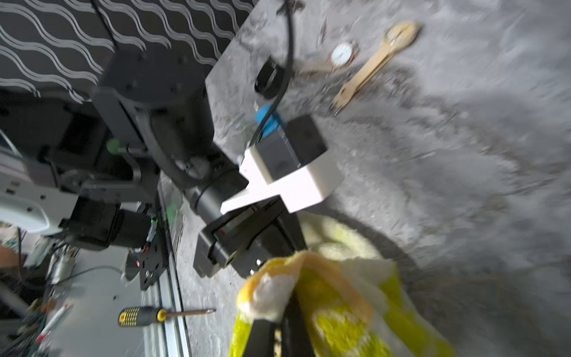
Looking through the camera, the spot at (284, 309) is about 8 centimeters away.
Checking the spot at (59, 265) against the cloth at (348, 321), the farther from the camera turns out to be the spot at (59, 265).
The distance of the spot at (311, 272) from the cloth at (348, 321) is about 2 centimeters.
